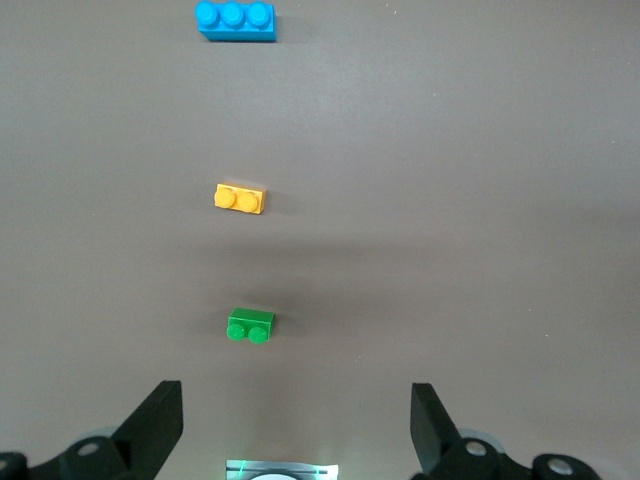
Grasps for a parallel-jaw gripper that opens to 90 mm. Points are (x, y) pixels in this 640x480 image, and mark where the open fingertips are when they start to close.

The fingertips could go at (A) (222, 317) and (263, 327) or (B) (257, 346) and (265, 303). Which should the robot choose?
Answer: B

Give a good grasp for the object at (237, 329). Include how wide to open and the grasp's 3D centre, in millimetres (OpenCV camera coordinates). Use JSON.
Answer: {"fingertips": [[222, 320], [280, 328]], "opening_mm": 90, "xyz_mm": [-110, 123, 593]}

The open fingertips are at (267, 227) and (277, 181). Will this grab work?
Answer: No

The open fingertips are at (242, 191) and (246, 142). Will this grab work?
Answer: No

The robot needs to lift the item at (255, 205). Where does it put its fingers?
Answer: [[240, 214], [245, 179]]

